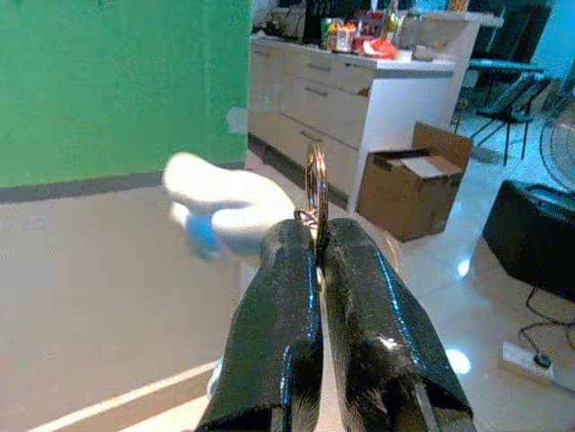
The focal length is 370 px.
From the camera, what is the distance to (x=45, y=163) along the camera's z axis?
518mm

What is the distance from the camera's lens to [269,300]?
6.4 cm

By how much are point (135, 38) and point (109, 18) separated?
3.7 cm

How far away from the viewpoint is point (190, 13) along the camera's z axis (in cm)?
52.1

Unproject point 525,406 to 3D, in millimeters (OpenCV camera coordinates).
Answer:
(597, 488, 921)

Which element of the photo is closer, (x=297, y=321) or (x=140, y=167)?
(x=297, y=321)

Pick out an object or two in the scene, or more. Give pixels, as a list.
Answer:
- metal key ring [316,191]
- white cabinet [342,100]
- white fob [225,211]

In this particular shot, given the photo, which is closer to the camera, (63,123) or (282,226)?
(282,226)

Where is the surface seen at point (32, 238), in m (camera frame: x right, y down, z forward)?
(-0.395, 0.040, 0.565)

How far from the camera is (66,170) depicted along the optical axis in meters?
0.535

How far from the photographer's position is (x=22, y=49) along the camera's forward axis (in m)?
0.452

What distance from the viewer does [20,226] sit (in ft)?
1.796

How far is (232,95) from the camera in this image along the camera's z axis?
604 mm

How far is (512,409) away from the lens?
0.908 meters

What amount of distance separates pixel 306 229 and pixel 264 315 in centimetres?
3.2

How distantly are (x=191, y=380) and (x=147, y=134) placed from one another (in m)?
0.601

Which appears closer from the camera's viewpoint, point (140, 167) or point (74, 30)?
point (74, 30)

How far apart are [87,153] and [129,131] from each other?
2.67 inches
